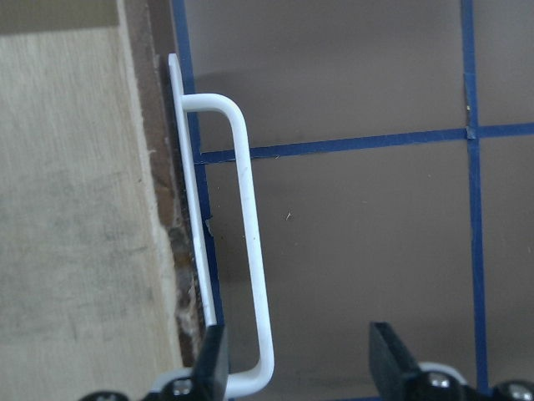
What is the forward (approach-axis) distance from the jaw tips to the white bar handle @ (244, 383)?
5.5 cm

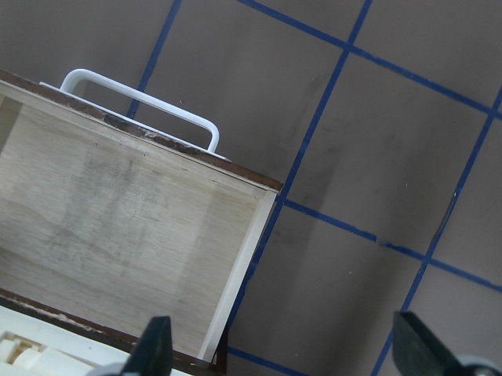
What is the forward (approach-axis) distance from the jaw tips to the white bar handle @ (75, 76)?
22.4 cm

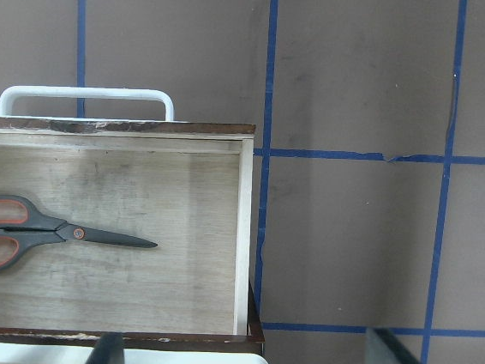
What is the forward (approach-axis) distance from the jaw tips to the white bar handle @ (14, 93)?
23.1 cm

